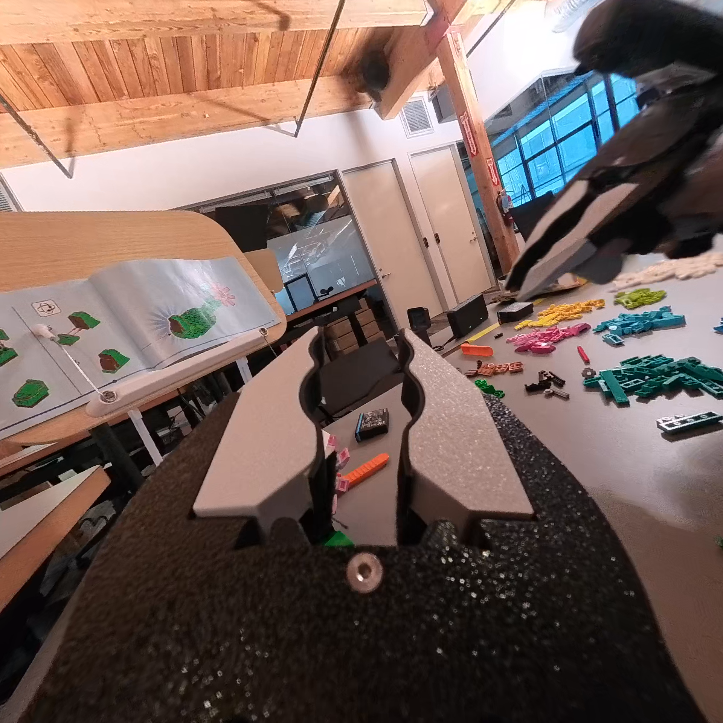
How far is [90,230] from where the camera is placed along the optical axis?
35.2 centimetres

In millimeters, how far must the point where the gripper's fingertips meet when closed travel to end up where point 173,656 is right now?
127

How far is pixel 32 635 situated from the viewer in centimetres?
28.0

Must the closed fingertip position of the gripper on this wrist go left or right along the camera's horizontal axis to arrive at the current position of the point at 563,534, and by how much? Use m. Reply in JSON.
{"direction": "right", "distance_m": 0.039}

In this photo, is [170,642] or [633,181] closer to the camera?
[170,642]

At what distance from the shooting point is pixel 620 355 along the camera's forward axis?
12.78 inches

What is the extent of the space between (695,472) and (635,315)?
26.6 centimetres

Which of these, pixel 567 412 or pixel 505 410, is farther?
pixel 567 412

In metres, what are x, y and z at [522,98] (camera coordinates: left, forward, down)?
(-2.433, 4.595, -3.984)

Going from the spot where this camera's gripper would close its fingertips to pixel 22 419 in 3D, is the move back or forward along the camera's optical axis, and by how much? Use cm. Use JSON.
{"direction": "forward", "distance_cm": 9.8}

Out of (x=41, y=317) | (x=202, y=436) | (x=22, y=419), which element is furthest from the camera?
(x=41, y=317)

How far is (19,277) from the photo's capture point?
291 mm

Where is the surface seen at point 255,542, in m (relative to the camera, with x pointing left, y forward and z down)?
(0.022, 0.064, 0.038)

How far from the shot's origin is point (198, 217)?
46.3 cm

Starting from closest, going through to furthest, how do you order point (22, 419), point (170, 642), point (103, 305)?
point (170, 642) → point (22, 419) → point (103, 305)

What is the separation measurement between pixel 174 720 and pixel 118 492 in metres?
1.778

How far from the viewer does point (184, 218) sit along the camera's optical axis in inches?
17.56

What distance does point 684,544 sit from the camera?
144mm

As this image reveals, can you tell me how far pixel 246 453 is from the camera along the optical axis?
74 millimetres

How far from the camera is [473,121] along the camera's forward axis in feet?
10.865

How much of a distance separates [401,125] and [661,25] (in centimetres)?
539.9

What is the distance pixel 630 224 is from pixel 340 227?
4.366 m

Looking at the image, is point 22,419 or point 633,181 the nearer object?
point 633,181

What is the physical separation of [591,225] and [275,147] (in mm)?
4495

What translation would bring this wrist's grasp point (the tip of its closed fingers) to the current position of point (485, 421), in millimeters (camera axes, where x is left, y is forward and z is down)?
(-34, -68, 32)

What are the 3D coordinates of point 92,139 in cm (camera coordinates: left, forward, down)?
(259.1, 292.6, -213.7)

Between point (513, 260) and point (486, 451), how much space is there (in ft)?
13.659
